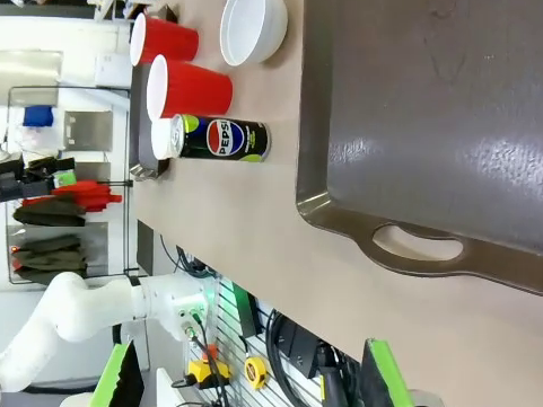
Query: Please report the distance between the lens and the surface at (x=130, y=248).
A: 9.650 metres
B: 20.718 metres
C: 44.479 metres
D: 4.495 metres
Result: D
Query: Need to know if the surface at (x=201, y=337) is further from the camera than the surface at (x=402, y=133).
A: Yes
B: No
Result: A
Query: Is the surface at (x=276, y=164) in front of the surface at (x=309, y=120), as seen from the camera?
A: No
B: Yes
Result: A
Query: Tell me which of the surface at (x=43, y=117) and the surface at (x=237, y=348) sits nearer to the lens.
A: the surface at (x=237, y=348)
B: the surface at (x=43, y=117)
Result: A
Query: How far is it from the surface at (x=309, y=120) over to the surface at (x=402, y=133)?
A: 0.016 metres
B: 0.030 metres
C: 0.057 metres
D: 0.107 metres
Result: D
